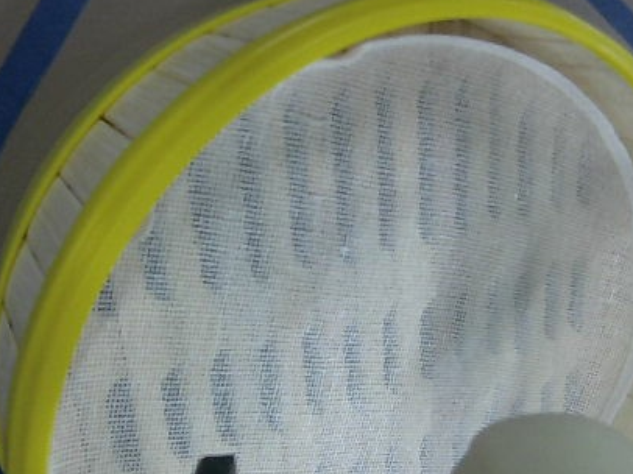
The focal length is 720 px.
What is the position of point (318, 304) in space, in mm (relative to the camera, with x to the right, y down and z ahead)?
(1, 20, 218)

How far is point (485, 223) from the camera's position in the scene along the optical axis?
0.24 meters

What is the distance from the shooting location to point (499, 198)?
236mm

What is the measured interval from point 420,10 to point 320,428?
135 millimetres

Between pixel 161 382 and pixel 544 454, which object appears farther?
pixel 161 382

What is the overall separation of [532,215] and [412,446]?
90 millimetres

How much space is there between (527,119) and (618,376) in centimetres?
10.9

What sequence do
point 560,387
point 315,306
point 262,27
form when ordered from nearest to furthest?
point 262,27 → point 315,306 → point 560,387

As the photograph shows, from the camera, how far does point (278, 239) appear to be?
0.20 metres

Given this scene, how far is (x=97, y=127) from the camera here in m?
0.18

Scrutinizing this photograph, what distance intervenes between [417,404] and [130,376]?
100 mm

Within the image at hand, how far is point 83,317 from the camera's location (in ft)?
0.49

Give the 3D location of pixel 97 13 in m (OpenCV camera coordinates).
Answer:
(-0.057, -0.059, 0.191)

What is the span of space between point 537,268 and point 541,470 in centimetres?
11.4

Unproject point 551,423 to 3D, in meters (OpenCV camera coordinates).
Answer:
(0.053, 0.042, 0.161)

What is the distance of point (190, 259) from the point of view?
0.20m

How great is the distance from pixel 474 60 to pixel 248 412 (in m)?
0.12

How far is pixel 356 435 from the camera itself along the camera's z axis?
0.24m

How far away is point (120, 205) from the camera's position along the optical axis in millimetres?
148

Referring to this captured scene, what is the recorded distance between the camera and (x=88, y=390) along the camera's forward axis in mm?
192

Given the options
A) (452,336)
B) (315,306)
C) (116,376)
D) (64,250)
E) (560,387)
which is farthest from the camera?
(560,387)

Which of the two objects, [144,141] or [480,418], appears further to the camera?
[480,418]

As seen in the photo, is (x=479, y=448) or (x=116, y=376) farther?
(x=116, y=376)
